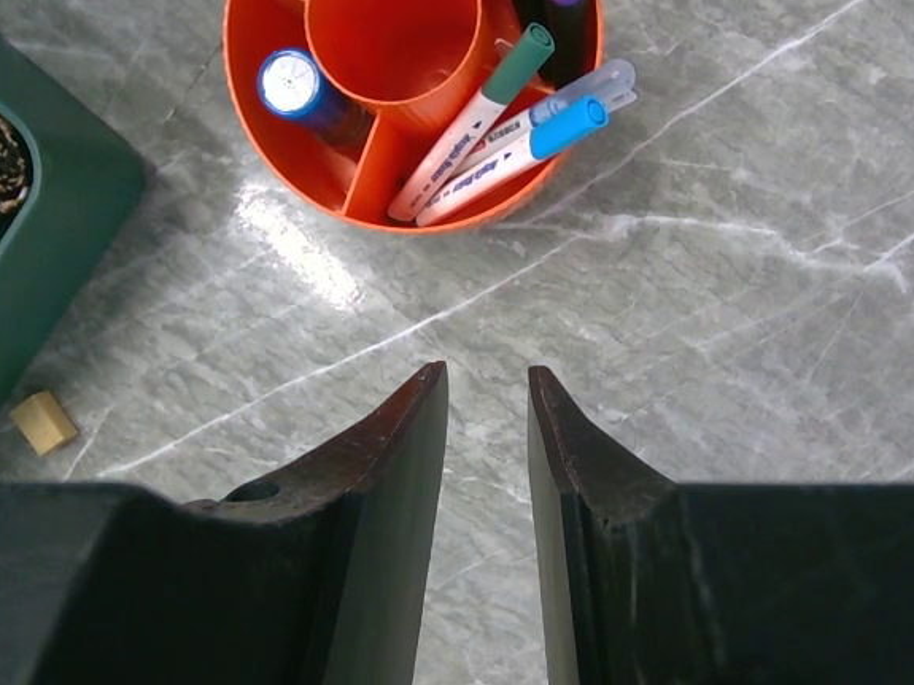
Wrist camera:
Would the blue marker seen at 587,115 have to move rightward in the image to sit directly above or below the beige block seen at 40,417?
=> no
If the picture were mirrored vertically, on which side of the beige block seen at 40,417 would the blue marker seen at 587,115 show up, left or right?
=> right
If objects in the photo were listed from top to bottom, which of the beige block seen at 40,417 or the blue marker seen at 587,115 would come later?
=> the beige block
